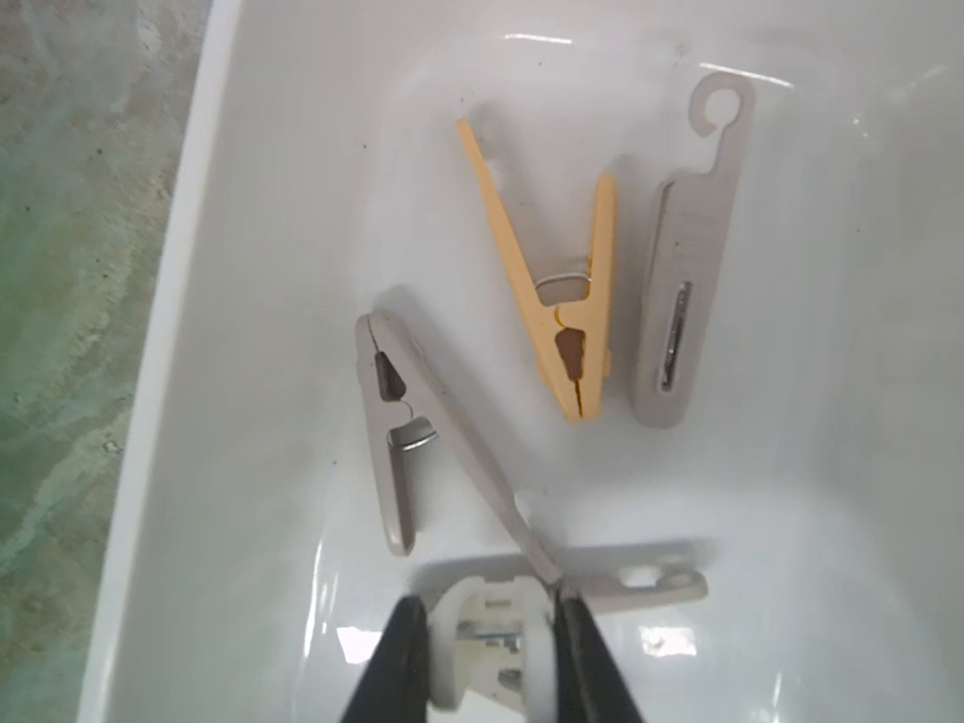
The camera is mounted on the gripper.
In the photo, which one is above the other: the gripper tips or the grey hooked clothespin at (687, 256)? the grey hooked clothespin at (687, 256)
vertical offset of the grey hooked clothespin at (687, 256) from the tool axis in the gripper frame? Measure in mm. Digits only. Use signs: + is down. -31
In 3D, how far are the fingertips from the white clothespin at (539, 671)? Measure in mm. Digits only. 10
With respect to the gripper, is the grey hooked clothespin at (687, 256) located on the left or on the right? right
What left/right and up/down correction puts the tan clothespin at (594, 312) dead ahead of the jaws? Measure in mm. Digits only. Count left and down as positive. (-21, -16)
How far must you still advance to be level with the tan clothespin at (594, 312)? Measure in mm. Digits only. 71
